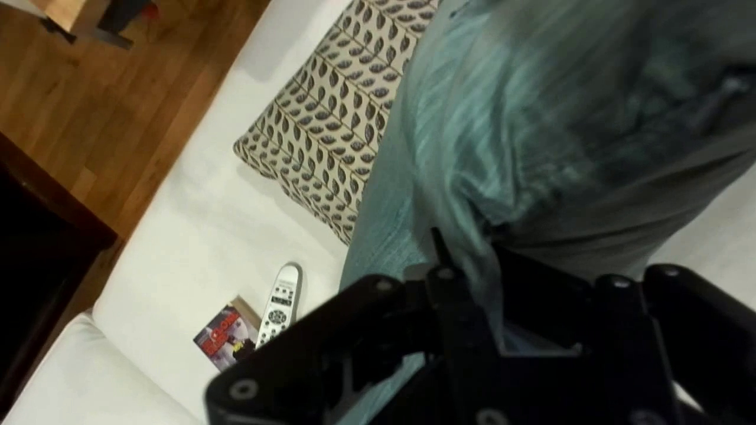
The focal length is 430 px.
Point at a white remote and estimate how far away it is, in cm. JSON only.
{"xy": [279, 314], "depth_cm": 72.8}
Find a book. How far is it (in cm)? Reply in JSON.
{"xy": [227, 338], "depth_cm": 74.8}
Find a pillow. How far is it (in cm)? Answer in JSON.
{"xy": [308, 145], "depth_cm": 57.0}
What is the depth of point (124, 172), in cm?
134.4
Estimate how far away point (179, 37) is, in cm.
125.5
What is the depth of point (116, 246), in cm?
137.6
